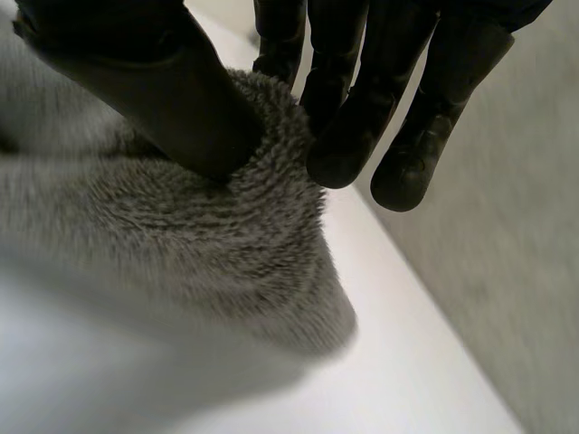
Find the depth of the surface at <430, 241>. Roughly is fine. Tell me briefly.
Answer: I'd estimate 62 centimetres.
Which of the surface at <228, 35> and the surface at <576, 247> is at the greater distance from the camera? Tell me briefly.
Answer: The surface at <228, 35> lies farther out.
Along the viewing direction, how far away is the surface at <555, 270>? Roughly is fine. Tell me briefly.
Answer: The depth is 51 centimetres.
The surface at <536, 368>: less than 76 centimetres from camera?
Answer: Yes
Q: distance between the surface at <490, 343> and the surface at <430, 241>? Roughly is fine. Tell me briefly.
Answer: ~18 centimetres
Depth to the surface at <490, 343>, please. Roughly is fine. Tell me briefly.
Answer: I'd estimate 55 centimetres.
